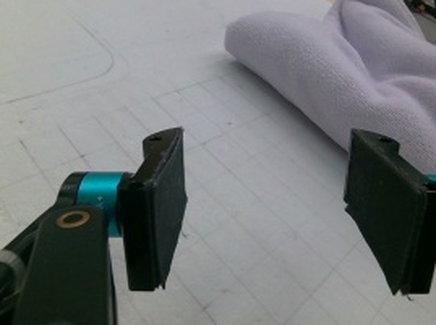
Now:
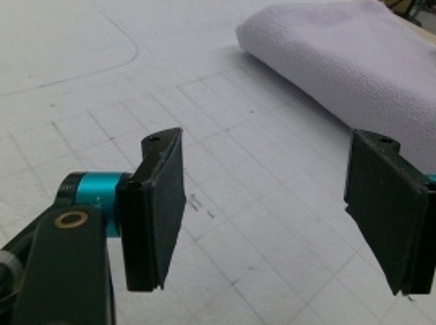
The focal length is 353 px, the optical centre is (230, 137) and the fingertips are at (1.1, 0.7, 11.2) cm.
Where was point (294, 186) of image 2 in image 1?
[271, 202]
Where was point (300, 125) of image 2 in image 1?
[280, 136]
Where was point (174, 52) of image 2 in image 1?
[151, 62]
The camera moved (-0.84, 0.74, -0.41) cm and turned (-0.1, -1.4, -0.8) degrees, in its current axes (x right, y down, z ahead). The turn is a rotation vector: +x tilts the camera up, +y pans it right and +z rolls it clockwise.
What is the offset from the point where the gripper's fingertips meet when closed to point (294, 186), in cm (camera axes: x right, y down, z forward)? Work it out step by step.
Same point in image 1: (271, 202)
Lens distortion: small
With the camera's turn undone = (271, 202) rotated by (0.1, 1.4, 0.8) degrees = (279, 202)
Shift in y = 202 - 186 = 16 px
Pixels from centre = 202 - 137 = 65 px
Depth = (focal length * move down - pixels from centre * move ahead) / shift = (353 * 0.74 - 65 * (-0.41)) / 16 = (261.22 - (-26.65)) / 16 = 287.87 / 16 = 18.0 cm
Right of the camera = (x - centre x) * depth / focal length = (294 - 230) * 18.0 / 353 = 3.3 cm
Down from the camera = (y - centre y) * depth / focal length = (186 - 137) * 18.0 / 353 = 2.5 cm
From the fingertips = (right, down, depth) - fingertips = (3.3, 2.5, 18.0) - (1.1, 0.7, 11.2) = (2.2, 1.8, 6.8) cm
Between the fingers? no
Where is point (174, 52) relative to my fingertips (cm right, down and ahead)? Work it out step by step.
Same point in image 1: (151, 62)
Lens distortion: small
With the camera's turn undone = (151, 62) rotated by (0.1, 1.4, 0.8) degrees = (161, 61)
Shift in x = 161 - 174 = -13 px
Pixels from centre = 161 - 230 = -69 px
Depth = (focal length * move right - pixels from centre * move ahead) / shift = (353 * (-0.84) - (-69) * (-0.41)) / (-13) = (-296.52 - 28.29) / (-13) = -324.81 / (-13) = 25.0 cm
Right of the camera = (x - centre x) * depth / focal length = (174 - 230) * 25.0 / 353 = -4.0 cm
Down from the camera = (y - centre y) * depth / focal length = (52 - 137) * 25.0 / 353 = -6.0 cm
From the fingertips = (right, down, depth) - fingertips = (-4.0, -6.0, 25.0) - (1.1, 0.7, 11.2) = (-5.1, -6.7, 13.8) cm
Between the fingers? no
